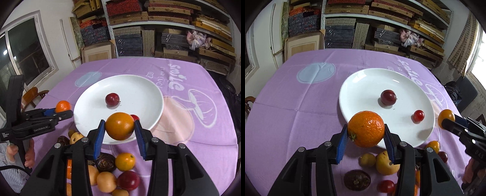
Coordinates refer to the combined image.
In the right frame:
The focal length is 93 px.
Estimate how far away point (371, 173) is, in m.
0.132
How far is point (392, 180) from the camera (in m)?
0.125
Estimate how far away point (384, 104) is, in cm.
23.4
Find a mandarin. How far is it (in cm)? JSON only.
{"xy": [365, 129], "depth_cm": 9.1}
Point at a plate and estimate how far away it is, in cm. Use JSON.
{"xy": [365, 81], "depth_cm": 27.0}
